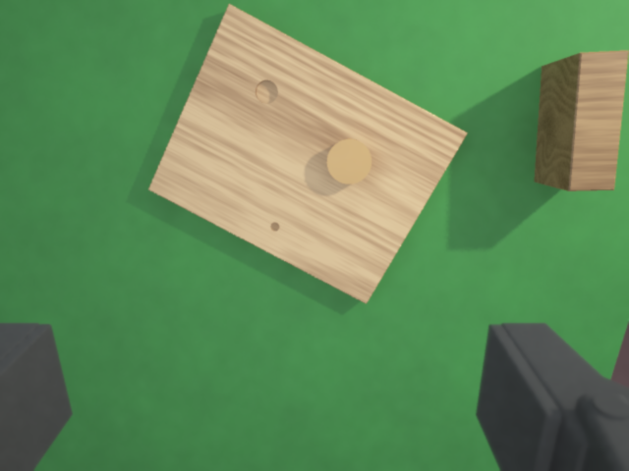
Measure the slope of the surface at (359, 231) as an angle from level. 0 degrees.
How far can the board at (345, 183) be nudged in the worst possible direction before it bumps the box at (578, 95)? 0.05 meters.
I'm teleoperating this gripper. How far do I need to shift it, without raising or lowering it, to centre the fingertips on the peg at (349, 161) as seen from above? 0.03 meters.
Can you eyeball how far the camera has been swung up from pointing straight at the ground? 13 degrees.
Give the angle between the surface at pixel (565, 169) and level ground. 89 degrees.
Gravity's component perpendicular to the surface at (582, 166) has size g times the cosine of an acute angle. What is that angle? 0 degrees.
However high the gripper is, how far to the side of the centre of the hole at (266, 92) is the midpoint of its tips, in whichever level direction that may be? 0.09 meters.
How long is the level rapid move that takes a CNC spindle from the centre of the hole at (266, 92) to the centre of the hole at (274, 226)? 0.10 meters.
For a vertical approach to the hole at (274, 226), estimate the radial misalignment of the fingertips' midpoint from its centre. 0.05 meters.
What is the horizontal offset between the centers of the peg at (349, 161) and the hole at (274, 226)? 0.07 meters.
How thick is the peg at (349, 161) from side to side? 0.03 meters.
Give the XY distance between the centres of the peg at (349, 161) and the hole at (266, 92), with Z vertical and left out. 0.08 meters.
